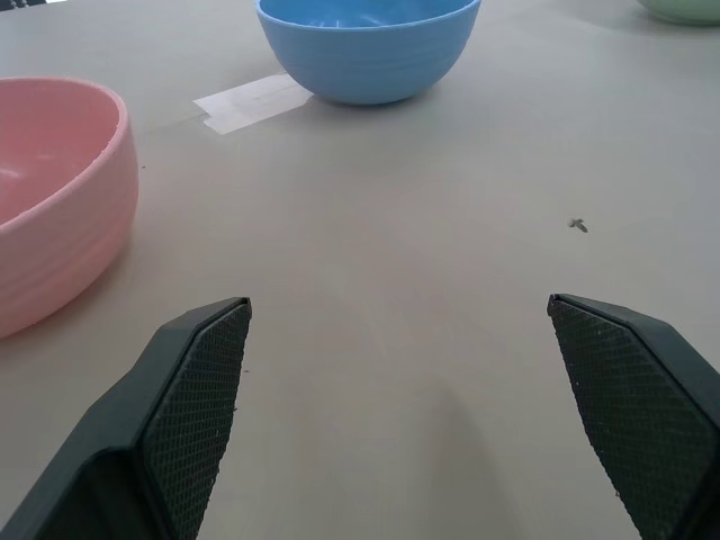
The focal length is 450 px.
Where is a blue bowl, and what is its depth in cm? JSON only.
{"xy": [366, 46], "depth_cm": 22.9}
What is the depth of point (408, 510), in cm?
11.8
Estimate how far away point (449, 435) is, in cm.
13.2
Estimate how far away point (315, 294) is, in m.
0.181
